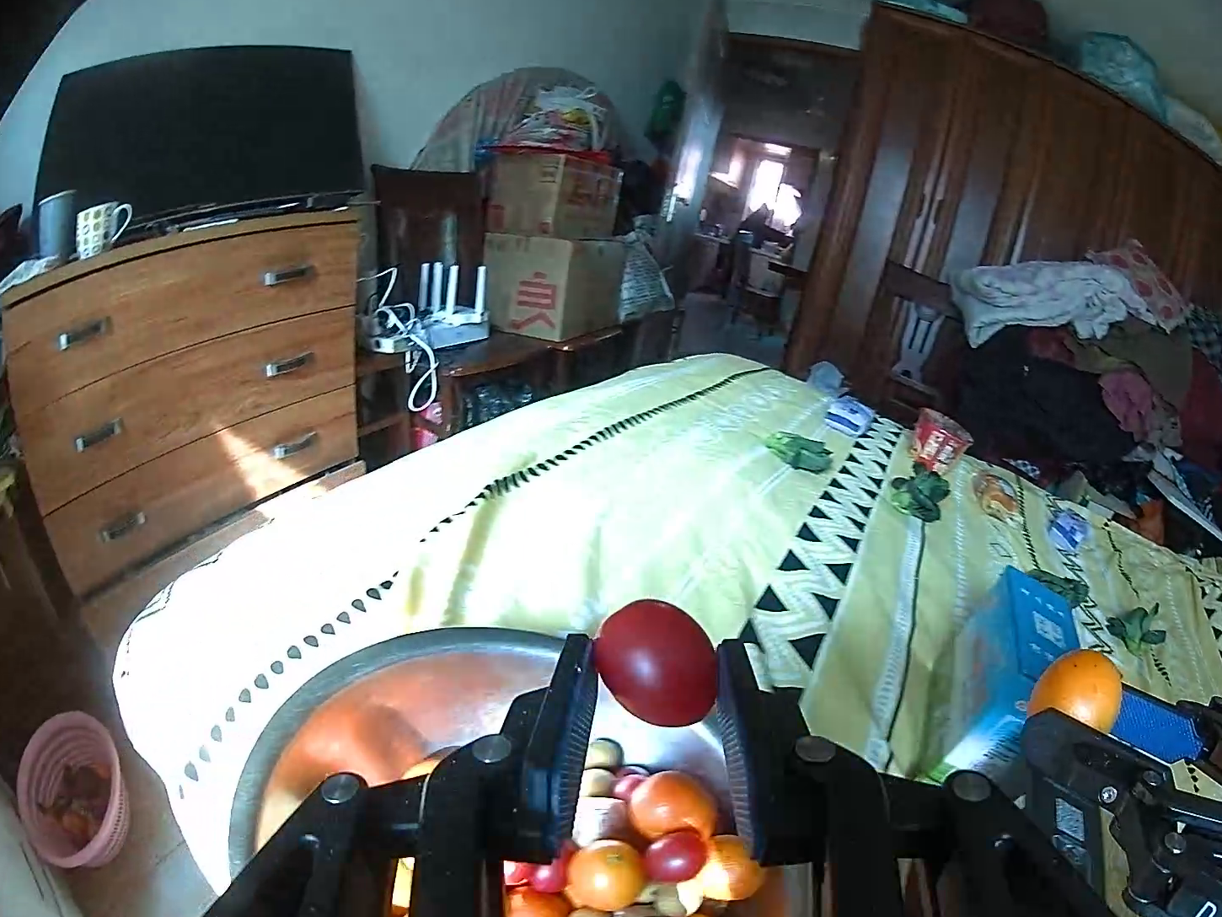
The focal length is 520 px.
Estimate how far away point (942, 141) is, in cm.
137.7
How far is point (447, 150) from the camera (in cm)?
120.6
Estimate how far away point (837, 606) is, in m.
0.527
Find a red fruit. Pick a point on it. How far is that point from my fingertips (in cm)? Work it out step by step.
Where the fingertips would meet: at (660, 657), depth ~ 13.1 cm
Red fruit: at (656, 673), depth ~ 10.6 cm
Ahead = object depth - fingertip depth = 10.6 - 13.1 = -2.5 cm
Right of the fingertips ~ -0.1 cm
Down from the fingertips ~ -0.3 cm
Total distance = sqrt(ahead**2 + right**2 + down**2) = sqrt((-2.5)**2 + (-0.1)**2 + (-0.3)**2) = 2.5 cm
